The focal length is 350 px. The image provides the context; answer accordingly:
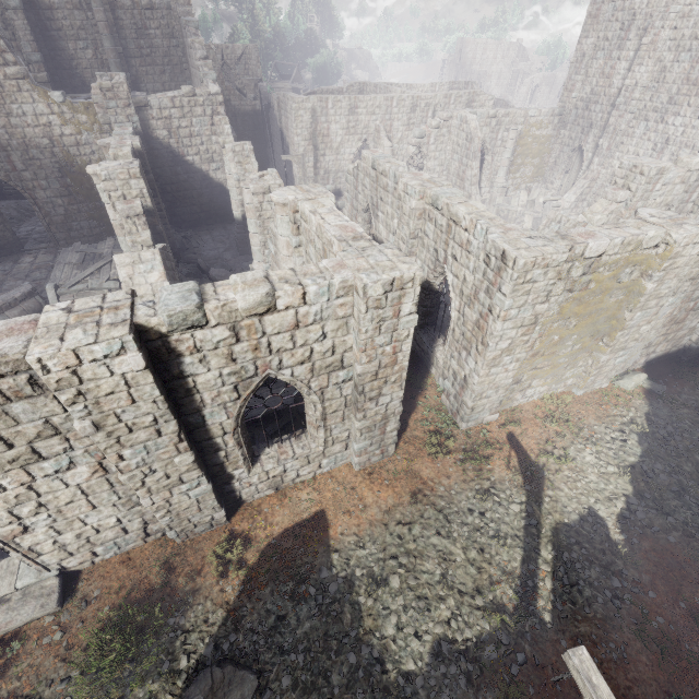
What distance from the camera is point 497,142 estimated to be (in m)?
26.3

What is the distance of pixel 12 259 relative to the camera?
19.7m

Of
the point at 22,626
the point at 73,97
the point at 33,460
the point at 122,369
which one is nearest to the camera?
the point at 122,369

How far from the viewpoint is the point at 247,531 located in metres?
9.02

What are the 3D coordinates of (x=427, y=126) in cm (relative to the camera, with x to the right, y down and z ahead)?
(547, -1566, 2450)

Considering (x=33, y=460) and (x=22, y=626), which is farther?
(x=22, y=626)

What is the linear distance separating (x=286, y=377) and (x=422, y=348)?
7758 mm

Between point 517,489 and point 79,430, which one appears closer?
point 79,430

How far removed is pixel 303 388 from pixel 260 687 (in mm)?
5844

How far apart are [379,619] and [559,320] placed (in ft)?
28.8

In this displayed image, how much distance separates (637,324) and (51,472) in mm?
15155

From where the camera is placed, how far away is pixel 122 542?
850 cm

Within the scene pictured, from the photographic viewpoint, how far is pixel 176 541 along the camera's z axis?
8805 mm

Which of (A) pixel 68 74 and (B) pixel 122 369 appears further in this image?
(A) pixel 68 74

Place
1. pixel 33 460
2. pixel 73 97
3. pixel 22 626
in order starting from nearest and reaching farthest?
pixel 33 460 < pixel 22 626 < pixel 73 97

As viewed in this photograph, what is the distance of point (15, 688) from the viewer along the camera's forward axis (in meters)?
6.85

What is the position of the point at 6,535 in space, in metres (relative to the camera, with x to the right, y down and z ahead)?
(-6.74, 3.65, 6.86)

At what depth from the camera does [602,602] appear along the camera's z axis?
7738mm

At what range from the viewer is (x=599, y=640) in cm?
724

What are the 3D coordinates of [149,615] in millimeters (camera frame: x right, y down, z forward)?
(-4310, 5719, 7516)

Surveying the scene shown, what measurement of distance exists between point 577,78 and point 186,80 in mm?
28499

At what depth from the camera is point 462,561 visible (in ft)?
27.7

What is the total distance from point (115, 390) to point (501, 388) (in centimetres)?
974
